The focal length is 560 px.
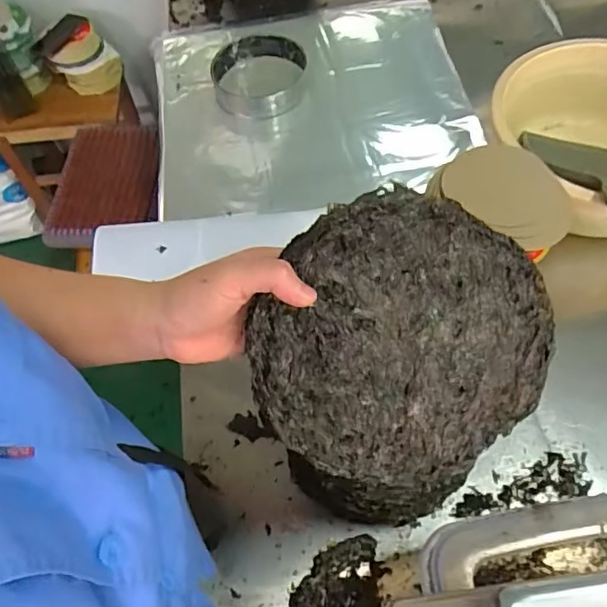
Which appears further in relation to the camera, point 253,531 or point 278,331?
point 253,531

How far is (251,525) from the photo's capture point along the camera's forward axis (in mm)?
697

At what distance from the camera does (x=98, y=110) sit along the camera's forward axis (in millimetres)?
1672

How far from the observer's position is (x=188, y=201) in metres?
1.05

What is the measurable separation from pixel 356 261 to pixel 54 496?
219 mm

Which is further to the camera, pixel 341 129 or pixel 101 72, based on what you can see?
pixel 101 72

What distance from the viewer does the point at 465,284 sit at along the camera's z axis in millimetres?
369

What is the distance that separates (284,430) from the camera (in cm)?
38.2

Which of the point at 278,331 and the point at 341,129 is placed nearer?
the point at 278,331

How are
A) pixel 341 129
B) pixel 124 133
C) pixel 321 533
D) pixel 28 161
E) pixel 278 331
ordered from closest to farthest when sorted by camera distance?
pixel 278 331 < pixel 321 533 < pixel 341 129 < pixel 124 133 < pixel 28 161

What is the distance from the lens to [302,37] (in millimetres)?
1208

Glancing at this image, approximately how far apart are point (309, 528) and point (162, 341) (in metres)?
0.42

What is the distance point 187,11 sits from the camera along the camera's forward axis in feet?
4.49

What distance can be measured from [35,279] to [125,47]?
1637 mm

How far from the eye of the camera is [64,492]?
29.6cm

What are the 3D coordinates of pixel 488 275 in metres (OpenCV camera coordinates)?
(0.123, -0.019, 0.370)

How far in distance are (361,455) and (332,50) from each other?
1045mm

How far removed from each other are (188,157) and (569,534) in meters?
0.92

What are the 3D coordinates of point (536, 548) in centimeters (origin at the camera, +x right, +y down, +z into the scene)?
(21.7, 22.8, 51.8)

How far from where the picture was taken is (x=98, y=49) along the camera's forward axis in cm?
156.8

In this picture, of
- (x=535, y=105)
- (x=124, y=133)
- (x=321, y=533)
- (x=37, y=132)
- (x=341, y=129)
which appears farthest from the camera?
(x=37, y=132)

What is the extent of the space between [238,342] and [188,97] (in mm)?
878

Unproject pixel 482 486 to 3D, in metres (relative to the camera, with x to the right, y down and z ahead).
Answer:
(0.227, 0.231, 0.703)
